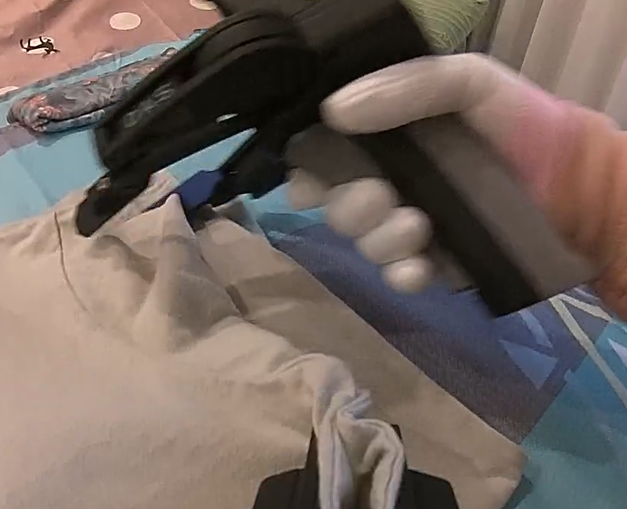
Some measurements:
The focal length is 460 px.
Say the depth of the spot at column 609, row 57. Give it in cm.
89 centimetres
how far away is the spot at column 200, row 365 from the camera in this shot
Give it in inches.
7 inches
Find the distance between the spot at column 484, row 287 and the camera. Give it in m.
0.15 metres
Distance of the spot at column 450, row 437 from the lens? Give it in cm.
17 centimetres
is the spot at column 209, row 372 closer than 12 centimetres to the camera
No
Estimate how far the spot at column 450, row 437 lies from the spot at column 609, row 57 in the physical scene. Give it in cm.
113 centimetres
